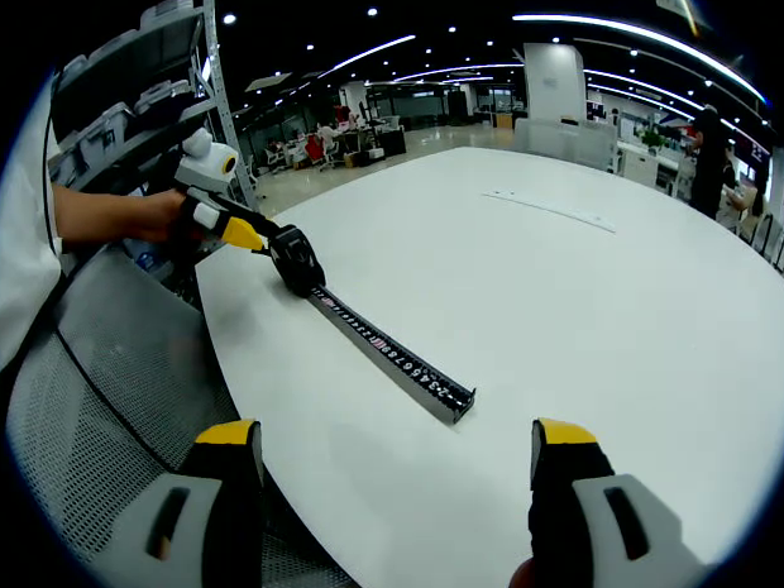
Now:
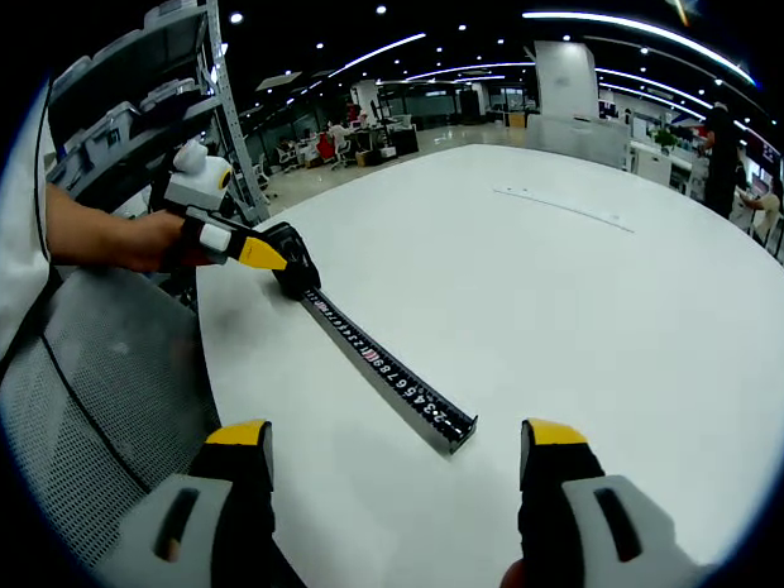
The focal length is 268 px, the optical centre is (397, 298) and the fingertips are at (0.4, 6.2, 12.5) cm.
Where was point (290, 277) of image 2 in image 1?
[296, 276]
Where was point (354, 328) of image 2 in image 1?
[361, 320]
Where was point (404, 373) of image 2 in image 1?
[409, 357]
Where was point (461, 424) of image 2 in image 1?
[462, 397]
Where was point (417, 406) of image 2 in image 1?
[423, 384]
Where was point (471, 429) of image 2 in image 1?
[470, 401]
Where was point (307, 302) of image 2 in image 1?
[314, 299]
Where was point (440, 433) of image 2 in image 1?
[444, 404]
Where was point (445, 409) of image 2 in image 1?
[447, 385]
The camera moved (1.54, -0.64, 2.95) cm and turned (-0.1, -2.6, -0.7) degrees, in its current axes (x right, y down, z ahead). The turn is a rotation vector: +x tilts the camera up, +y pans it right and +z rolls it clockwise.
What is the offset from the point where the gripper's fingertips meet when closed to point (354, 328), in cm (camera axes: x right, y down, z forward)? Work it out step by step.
Same point in image 1: (361, 320)
Lens distortion: small
Without the rotation = (361, 320) rotated by (0.1, 2.6, 0.7) degrees = (373, 319)
Disparity in x = 373 − 354 = 19 px
Pixels from centre = 373 − 397 = -24 px
Depth = (focal length × move right − pixels from centre × move ahead) / disparity = (268 × 1.54 − (-24) × 2.95) / 19 = (412.72 − (-70.8)) / 19 = 483.52 / 19 = 25.4 cm
Right of the camera = (x − centre x) × depth / focal length = (354 − 397) × 25.4 / 268 = -4.1 cm
Down from the camera = (y − centre y) × depth / focal length = (328 − 298) × 25.4 / 268 = 2.8 cm
From the fingertips = (right, down, depth) − fingertips = (-4.1, 2.8, 25.4) − (0.4, 6.2, 12.5) = (-4.5, -3.4, 12.9) cm
Between the fingers? no
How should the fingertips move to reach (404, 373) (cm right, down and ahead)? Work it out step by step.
Same point in image 1: (409, 357)
Lens distortion: too large to triangulate
Depth ≈ 19.6 cm
Right of the camera = (x − centre x) × depth / focal length = (404 − 397) × 19.6 / 268 = 0.5 cm
Down from the camera = (y − centre y) × depth / focal length = (373 − 298) × 19.6 / 268 = 5.5 cm
From the fingertips = (right, down, depth) − fingertips = (0.5, 5.5, 19.6) − (0.4, 6.2, 12.5) = (0.1, -0.7, 7.1) cm
Between the fingers? no
